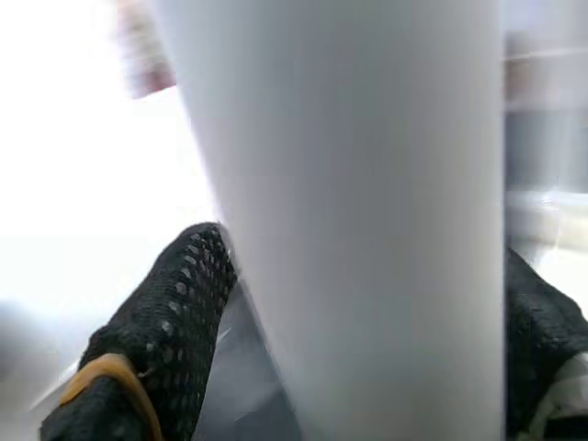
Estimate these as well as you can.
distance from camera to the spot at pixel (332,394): 6.3 cm
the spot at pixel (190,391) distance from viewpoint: 6.1 cm
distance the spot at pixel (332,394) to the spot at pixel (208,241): 3.7 cm
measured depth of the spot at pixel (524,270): 6.3 cm
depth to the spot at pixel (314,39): 6.0 cm
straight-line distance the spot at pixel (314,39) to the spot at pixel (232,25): 2.9 cm
